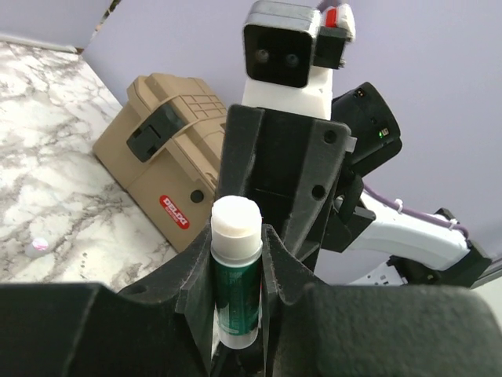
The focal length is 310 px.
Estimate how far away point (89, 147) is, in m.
0.610
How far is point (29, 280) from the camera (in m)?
0.385
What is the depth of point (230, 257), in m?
0.107
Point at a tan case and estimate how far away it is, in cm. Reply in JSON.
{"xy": [168, 174], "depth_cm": 56.1}
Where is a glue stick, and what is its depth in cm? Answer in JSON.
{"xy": [236, 219], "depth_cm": 10.3}
